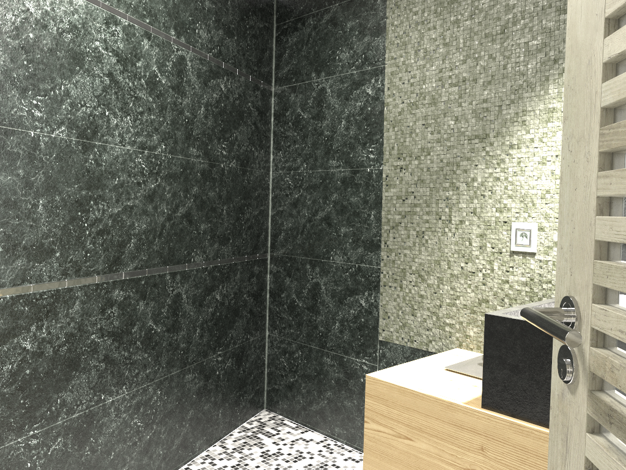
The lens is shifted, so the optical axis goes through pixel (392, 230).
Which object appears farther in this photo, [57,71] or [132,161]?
[132,161]

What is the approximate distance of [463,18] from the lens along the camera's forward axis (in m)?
2.59

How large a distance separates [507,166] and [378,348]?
1.25 metres

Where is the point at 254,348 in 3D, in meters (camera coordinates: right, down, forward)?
(-0.91, 0.77, 3.51)

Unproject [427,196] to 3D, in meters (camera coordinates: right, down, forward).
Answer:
(0.18, -0.18, 2.74)

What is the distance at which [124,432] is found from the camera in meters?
2.40

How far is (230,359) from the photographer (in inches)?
127

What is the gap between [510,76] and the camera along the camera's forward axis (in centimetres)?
242

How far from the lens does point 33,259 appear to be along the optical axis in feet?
6.34

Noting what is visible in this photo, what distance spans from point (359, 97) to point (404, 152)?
486mm

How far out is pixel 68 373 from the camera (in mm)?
2099

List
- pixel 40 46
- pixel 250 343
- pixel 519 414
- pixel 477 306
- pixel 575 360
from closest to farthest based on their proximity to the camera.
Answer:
pixel 575 360 < pixel 519 414 < pixel 40 46 < pixel 477 306 < pixel 250 343

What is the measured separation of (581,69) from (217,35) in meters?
2.60

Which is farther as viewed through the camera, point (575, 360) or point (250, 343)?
point (250, 343)

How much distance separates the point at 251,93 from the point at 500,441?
2.55 meters

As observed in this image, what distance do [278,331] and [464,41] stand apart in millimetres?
2184

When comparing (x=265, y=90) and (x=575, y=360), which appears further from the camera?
(x=265, y=90)

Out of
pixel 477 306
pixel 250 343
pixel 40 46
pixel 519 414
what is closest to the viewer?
pixel 519 414

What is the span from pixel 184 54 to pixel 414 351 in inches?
75.7

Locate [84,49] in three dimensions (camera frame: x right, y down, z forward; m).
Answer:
(-1.22, -0.72, 2.11)

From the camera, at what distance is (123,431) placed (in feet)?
7.86

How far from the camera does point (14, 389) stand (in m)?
1.88

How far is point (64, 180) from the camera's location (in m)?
2.05
